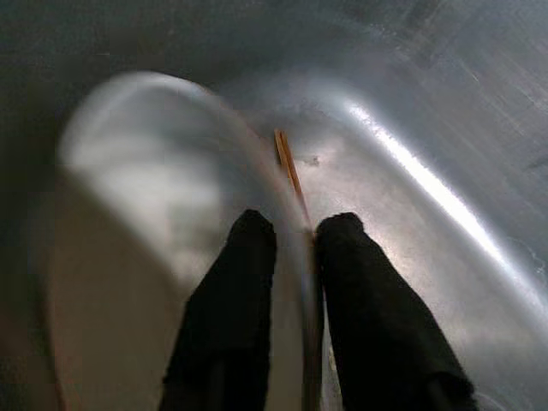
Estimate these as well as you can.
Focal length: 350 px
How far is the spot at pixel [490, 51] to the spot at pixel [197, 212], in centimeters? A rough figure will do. 24 cm
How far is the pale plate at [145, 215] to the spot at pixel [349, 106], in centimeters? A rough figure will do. 22 cm
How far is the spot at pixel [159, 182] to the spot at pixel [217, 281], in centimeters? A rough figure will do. 9 cm
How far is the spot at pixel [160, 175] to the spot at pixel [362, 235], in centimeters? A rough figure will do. 9 cm
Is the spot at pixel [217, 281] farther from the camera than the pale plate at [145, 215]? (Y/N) N
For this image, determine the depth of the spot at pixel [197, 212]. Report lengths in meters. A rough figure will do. 0.14 m
